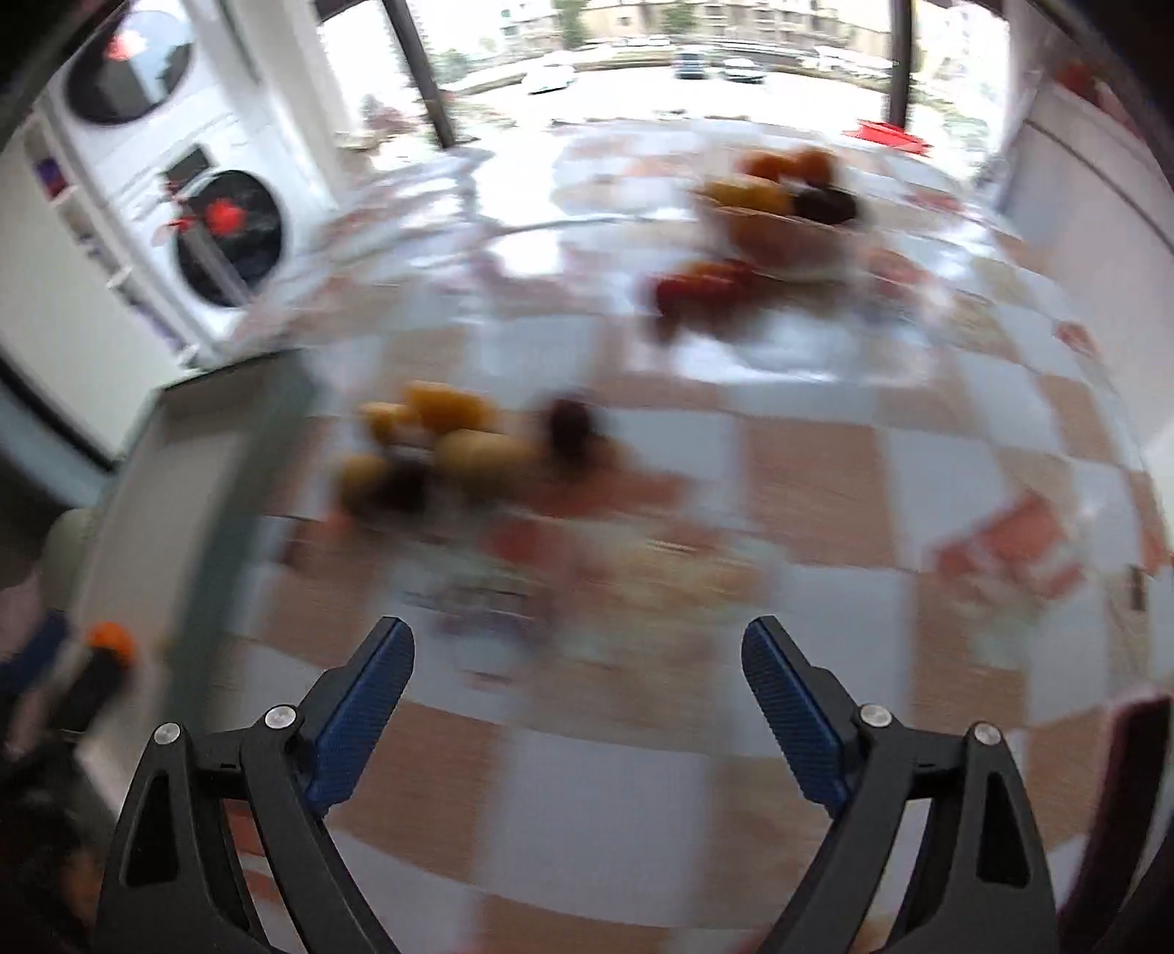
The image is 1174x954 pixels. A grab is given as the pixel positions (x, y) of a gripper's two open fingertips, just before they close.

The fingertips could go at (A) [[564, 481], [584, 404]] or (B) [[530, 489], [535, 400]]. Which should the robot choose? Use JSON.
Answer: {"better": "A", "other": "slips"}

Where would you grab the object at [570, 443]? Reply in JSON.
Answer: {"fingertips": [[501, 421], [656, 454]]}

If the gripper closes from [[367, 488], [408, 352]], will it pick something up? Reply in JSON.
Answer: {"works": false, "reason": "finger_hits_object"}

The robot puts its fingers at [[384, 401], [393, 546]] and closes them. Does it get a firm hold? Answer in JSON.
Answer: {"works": true}

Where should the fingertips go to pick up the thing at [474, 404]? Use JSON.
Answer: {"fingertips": [[405, 544], [441, 381]]}

